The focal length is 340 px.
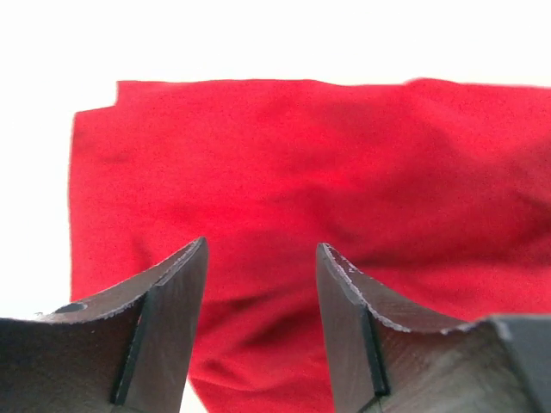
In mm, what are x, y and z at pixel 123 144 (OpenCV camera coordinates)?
(-94, -40, 210)

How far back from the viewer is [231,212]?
211mm

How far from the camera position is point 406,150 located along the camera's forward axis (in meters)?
0.210

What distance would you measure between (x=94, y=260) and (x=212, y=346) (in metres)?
0.091

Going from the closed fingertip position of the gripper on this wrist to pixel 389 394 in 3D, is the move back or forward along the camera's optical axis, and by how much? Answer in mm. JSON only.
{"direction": "back", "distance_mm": 87}

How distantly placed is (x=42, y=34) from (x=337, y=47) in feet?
0.611

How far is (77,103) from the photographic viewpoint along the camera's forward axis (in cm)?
21.2

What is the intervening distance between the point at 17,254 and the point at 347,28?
0.262m

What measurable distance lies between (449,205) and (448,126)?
50 millimetres

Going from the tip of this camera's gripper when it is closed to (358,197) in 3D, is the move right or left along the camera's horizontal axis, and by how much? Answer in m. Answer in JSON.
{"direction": "right", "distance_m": 0.059}

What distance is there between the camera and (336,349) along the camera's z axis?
10.1 centimetres

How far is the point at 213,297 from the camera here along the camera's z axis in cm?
20.1

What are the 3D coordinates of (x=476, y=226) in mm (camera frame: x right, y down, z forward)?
(129, 11, 213)

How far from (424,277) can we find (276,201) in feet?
0.344

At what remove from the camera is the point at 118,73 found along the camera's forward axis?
21.2 cm

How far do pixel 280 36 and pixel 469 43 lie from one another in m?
0.131

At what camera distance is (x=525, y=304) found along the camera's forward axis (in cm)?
20.9

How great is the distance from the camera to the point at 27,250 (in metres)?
0.217

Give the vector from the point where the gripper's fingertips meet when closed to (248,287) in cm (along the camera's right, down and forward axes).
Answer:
(-1.0, 3.0, 5.3)

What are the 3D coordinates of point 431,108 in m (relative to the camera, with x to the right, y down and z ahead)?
(0.100, -0.064, 0.213)

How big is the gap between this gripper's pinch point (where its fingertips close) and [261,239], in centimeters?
5.9

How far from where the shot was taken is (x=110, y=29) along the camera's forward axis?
209 millimetres
